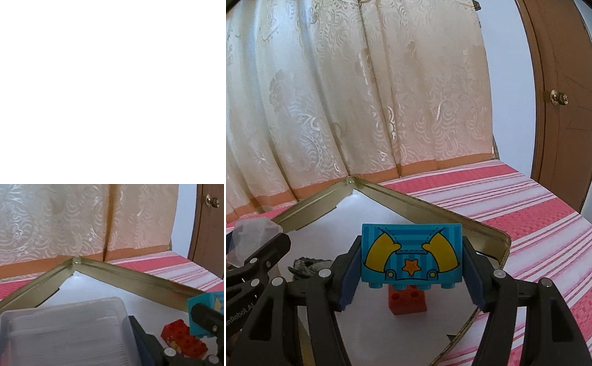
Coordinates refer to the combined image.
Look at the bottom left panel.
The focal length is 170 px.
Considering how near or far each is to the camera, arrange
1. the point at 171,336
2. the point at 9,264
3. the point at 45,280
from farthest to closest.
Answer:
the point at 9,264 > the point at 45,280 > the point at 171,336

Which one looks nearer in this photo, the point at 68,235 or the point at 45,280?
the point at 45,280

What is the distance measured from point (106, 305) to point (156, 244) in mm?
431

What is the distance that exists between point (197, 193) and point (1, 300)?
789 mm

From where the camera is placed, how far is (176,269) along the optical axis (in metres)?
0.424

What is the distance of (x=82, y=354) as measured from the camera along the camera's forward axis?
0.083m

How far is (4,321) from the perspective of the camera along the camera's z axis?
0.082 meters

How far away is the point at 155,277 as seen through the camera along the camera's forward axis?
260mm

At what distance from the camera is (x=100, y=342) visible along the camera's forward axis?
89 millimetres

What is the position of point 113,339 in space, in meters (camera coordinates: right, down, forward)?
(0.002, 0.037, 0.091)

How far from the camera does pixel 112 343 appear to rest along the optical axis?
0.090 metres

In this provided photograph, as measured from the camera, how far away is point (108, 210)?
13.59 inches

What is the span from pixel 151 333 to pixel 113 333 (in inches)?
5.64

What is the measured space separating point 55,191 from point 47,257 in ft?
0.437

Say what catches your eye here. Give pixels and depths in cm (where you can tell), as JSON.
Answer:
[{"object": "clear plastic container", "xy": [68, 342]}, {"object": "shallow metal tray", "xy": [138, 278], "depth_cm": 27.2}]

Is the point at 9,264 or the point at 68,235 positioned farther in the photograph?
the point at 68,235

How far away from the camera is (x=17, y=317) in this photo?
3.37 inches

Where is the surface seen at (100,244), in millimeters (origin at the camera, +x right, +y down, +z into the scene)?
(-25, -69, 376)
